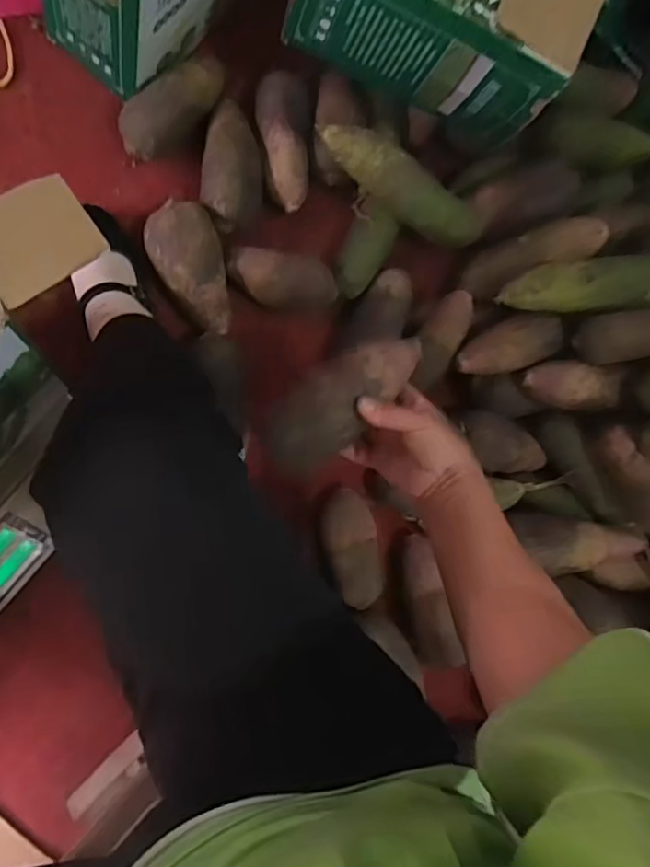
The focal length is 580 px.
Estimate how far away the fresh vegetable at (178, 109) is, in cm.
69.4
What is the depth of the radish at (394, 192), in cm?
69.3
